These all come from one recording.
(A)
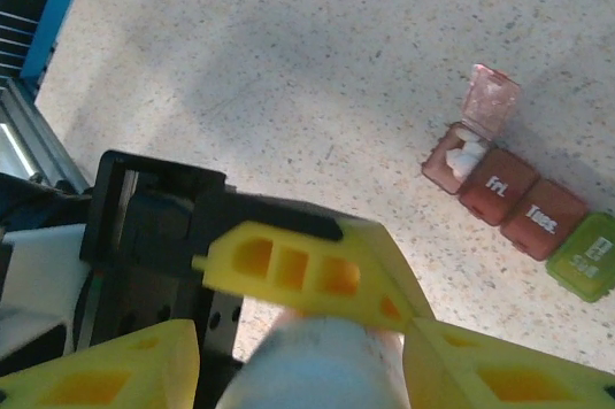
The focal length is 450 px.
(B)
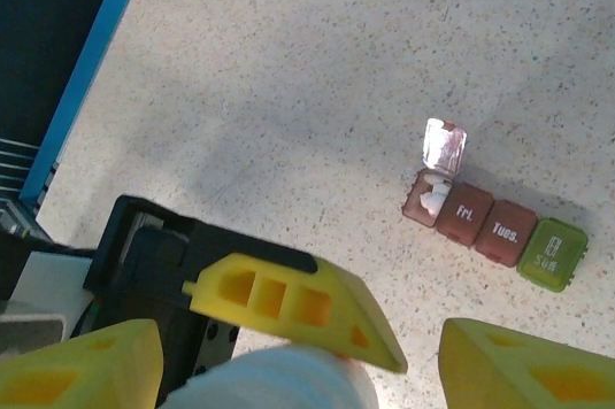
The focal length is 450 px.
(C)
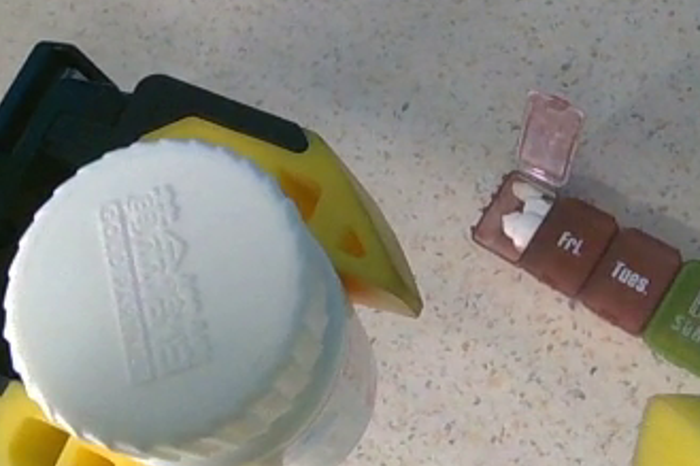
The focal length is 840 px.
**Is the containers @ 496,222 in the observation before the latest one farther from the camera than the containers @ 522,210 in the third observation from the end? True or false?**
True.

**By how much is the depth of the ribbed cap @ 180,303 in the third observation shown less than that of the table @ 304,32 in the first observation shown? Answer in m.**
0.250 m.

